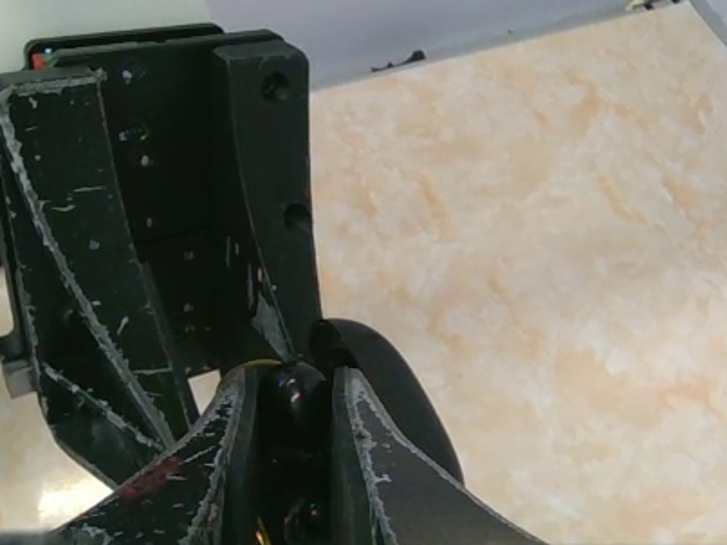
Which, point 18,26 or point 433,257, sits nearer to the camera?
point 18,26

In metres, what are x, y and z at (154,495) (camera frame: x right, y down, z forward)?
(-0.023, 0.025, 0.085)

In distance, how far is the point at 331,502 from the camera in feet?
0.45

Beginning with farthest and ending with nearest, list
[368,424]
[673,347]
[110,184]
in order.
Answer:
[673,347] > [110,184] > [368,424]

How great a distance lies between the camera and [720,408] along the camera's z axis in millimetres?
550

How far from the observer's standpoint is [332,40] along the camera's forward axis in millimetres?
768

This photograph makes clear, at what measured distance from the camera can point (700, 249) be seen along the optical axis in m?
0.62

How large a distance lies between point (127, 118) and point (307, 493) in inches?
3.84

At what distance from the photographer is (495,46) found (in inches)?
30.60

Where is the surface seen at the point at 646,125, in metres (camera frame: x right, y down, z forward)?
(0.245, -0.128, 0.692)

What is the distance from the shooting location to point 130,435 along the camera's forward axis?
18.5 centimetres

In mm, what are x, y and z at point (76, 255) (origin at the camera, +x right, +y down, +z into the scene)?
(-62, -4, 165)

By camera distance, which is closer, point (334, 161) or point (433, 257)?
point (433, 257)

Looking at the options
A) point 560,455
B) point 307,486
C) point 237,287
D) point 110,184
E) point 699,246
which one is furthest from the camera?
point 699,246

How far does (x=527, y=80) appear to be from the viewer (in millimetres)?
723

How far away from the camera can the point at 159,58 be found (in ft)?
0.59

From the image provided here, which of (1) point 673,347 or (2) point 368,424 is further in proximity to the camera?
(1) point 673,347

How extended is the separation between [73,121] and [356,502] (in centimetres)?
11.1

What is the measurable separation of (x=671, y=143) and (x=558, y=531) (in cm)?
35.6

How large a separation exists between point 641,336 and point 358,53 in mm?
401

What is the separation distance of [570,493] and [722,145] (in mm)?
345

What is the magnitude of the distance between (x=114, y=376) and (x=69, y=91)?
68mm

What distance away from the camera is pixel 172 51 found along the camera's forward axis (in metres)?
0.18
